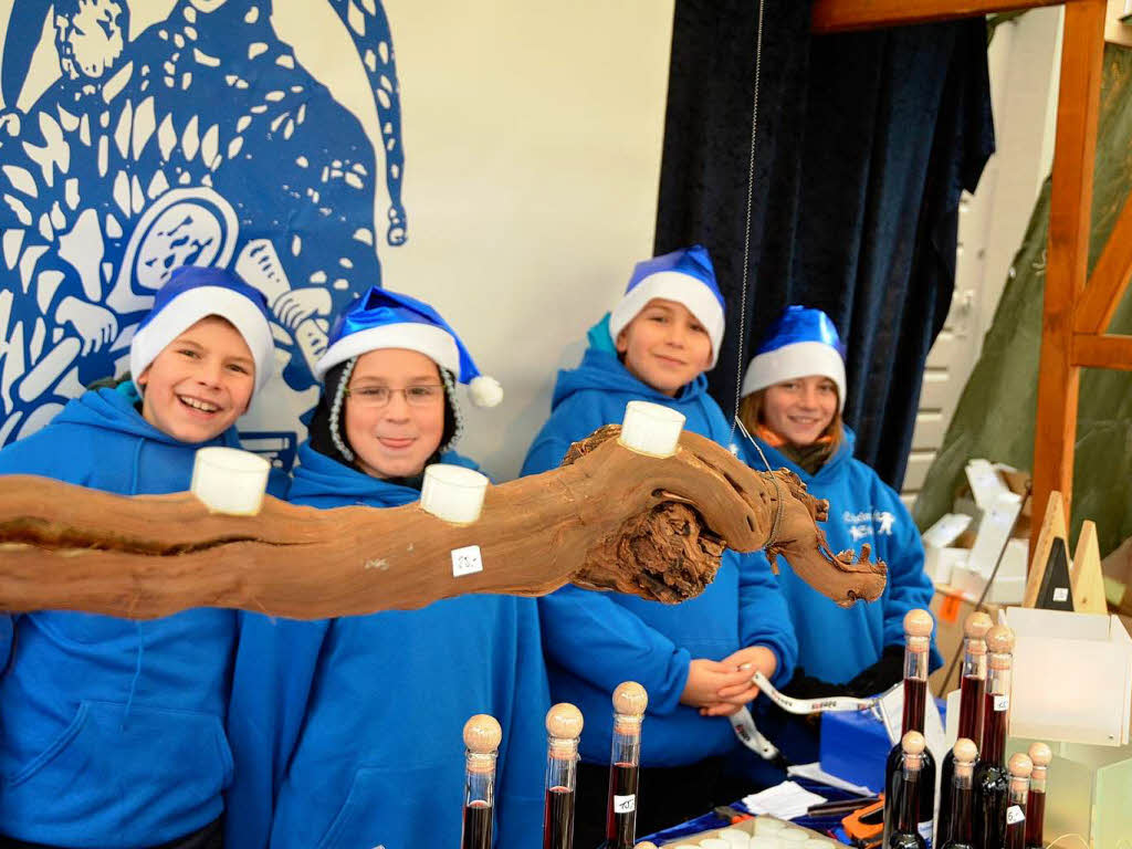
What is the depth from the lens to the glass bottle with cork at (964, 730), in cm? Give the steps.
Edge pixels: (978, 612), (939, 848)
Physical span across the view ~ 30.2 cm
Span in pixels = sqrt((978 - 939)**2 + (848 - 612)**2) = 239 px
Focal length ~ 1190 px
Distance = focal length * physical span / span in pixels = 1190 * 30.2 / 239 = 150.4 cm
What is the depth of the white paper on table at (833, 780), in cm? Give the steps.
Edge pixels: (787, 768), (878, 792)
Physical span across the view ~ 15.4 cm
Span in pixels = sqrt((878 - 787)**2 + (792 - 768)**2) = 94 px
Distance = focal length * physical span / span in pixels = 1190 * 15.4 / 94 = 195.0 cm
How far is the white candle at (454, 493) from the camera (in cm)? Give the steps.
Edge pixels: (421, 484), (484, 501)
Physical span across the view ~ 4.5 cm
Span in pixels = sqrt((484 - 421)**2 + (501 - 484)**2) = 65 px
Distance = focal length * physical span / span in pixels = 1190 * 4.5 / 65 = 82.4 cm
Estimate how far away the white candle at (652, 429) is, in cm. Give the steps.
Edge pixels: (622, 421), (679, 437)
Physical span across the view ~ 4.7 cm
Span in pixels = sqrt((679 - 622)**2 + (437 - 421)**2) = 59 px
Distance = focal length * physical span / span in pixels = 1190 * 4.7 / 59 = 94.8 cm
